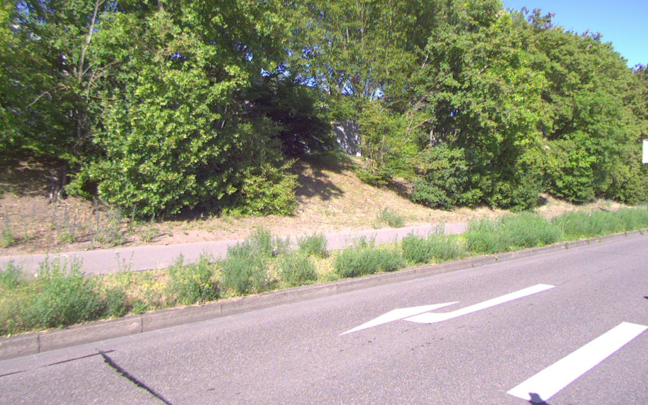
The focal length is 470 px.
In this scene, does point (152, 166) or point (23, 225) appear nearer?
point (23, 225)

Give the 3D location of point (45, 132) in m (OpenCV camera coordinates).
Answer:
(-6.06, -1.46, 9.70)

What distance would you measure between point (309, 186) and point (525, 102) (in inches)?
426

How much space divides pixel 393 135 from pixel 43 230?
15232mm

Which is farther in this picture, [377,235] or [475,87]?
[475,87]

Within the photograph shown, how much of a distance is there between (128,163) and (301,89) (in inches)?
316

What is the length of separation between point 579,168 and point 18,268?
96.8 ft

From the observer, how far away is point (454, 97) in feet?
55.8

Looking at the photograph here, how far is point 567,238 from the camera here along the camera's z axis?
13805mm

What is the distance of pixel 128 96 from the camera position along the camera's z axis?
10.4m

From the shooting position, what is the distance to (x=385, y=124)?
20.2 m

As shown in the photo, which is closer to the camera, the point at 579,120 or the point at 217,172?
the point at 217,172

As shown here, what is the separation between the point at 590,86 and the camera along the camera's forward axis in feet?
107

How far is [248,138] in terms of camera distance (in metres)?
12.4

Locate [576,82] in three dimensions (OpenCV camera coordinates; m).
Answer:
(14.88, -6.84, 28.65)

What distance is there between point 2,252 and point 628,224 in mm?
19032

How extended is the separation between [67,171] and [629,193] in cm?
3864

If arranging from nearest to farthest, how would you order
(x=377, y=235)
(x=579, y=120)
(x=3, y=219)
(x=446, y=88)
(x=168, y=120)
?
(x=3, y=219), (x=168, y=120), (x=377, y=235), (x=446, y=88), (x=579, y=120)

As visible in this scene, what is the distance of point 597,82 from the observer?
28.8 meters

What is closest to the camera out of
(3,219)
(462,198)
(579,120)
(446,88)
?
(3,219)

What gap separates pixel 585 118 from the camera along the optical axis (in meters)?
28.9

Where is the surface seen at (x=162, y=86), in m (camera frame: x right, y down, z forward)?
(-3.48, -2.41, 9.78)

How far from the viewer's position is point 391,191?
18.6m
